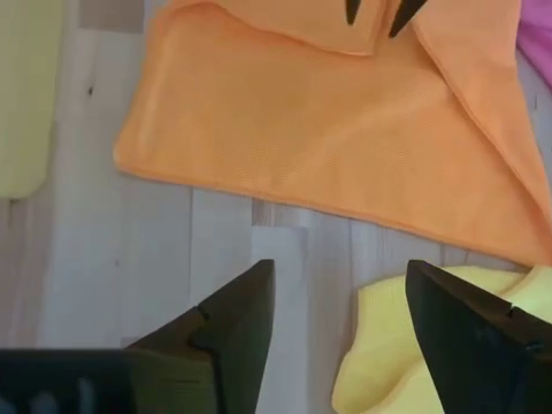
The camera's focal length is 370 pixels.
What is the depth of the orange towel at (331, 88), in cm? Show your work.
True span ≈ 33.7 cm
Edges: (148, 46), (531, 134)
Span in pixels = √((531 - 148)² + (134 - 46)²) = 393 px
Distance = focal length × true span / span in pixels = 370 × 33.7 / 393 = 31.7 cm
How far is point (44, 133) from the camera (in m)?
0.261
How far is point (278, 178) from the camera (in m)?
0.292
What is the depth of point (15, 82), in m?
0.262
